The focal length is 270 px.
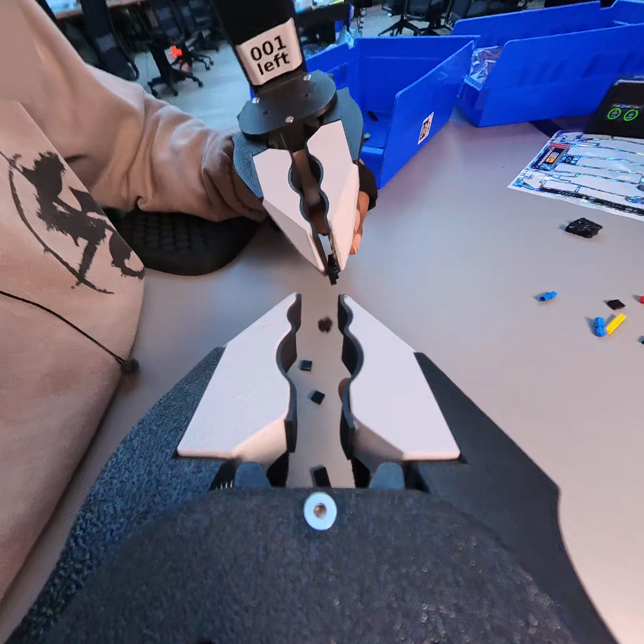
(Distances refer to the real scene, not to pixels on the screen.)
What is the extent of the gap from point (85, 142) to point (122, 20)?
16.858 feet

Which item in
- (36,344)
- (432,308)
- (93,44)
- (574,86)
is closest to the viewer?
(36,344)

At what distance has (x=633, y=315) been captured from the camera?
0.697ft

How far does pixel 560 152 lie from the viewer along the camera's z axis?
37.1cm

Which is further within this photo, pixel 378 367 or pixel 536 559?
pixel 378 367

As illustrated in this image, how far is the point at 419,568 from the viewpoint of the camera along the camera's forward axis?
0.04 m

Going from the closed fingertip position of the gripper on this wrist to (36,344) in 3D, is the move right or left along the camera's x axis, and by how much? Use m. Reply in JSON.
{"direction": "left", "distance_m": 0.185}

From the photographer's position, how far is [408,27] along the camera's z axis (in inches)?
154.02

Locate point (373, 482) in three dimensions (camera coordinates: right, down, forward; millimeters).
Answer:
(11, 34, 57)

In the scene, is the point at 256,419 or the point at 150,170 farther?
the point at 150,170

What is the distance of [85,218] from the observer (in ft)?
0.76

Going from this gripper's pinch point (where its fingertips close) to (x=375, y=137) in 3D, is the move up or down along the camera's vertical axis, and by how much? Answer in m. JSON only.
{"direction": "up", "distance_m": 0.300}

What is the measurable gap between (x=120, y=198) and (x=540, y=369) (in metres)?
0.45

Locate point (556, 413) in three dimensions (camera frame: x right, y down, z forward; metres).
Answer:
(0.152, 0.060, 0.175)

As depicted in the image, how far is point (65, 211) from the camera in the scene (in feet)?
0.72

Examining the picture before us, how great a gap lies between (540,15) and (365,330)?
2.492ft

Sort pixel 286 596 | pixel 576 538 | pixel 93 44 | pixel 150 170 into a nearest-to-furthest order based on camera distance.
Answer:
pixel 286 596 < pixel 576 538 < pixel 150 170 < pixel 93 44

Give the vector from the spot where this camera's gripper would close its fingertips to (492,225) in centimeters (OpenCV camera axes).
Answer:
(18.7, -9.2, 14.4)

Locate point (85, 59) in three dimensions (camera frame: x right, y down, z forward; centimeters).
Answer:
(-227.1, -251.9, 259.6)

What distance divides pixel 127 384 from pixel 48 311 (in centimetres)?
7.4

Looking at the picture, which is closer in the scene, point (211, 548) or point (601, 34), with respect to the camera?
point (211, 548)

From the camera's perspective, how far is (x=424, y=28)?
361.0cm

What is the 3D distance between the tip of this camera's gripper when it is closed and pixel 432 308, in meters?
0.13

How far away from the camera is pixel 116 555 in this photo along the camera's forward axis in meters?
0.04

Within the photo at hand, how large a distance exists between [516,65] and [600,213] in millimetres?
262

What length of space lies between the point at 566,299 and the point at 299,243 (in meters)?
0.23

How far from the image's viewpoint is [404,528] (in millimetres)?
47
